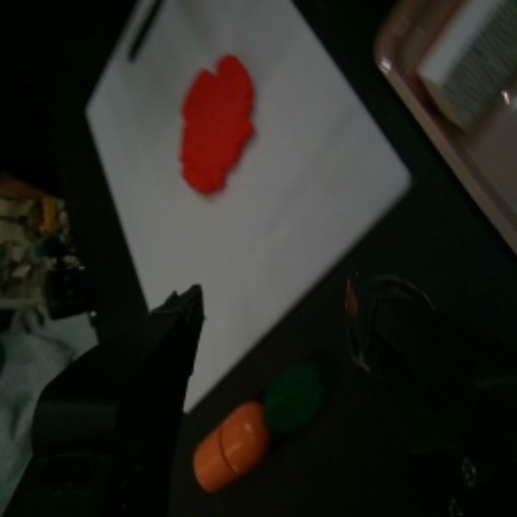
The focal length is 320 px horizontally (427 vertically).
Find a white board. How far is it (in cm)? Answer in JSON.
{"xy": [283, 182], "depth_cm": 28.6}
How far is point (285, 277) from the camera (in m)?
0.278
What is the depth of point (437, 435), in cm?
10.4
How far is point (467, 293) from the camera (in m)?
0.204
